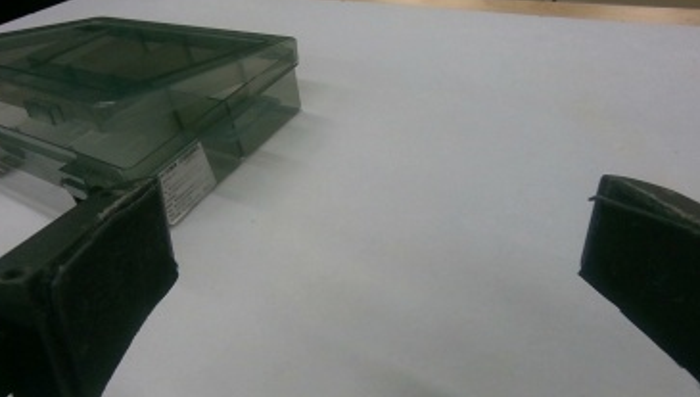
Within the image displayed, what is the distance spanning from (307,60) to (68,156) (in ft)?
0.65

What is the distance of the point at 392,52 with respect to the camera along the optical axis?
336 mm

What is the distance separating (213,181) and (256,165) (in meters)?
0.03

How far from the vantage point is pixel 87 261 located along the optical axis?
0.06m

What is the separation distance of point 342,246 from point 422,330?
0.177ft

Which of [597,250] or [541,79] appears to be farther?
[541,79]

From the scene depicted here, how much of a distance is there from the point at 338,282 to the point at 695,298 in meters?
0.12

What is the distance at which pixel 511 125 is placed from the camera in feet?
0.80

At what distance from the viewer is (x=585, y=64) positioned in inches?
11.29

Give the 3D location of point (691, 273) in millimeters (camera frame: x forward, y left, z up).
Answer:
(68, -56, -12)

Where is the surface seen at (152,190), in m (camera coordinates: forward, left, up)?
(0.080, 0.038, 0.001)

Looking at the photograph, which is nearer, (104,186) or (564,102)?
(104,186)

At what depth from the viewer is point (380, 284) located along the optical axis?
17.2 centimetres

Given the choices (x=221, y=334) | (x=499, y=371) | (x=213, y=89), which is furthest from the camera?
(x=213, y=89)

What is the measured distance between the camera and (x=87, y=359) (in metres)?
0.06

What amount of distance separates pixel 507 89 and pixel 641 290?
22.4 centimetres

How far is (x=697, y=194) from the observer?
0.615ft

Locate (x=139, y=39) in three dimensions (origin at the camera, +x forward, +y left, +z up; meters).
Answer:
(0.314, 0.161, 0.121)

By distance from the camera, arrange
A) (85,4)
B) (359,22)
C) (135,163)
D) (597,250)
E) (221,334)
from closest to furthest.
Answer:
(597,250), (221,334), (135,163), (359,22), (85,4)

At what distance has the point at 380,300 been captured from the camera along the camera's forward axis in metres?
0.17

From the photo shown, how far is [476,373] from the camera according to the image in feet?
0.46

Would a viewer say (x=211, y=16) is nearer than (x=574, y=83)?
No

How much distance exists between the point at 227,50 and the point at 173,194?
0.13 m
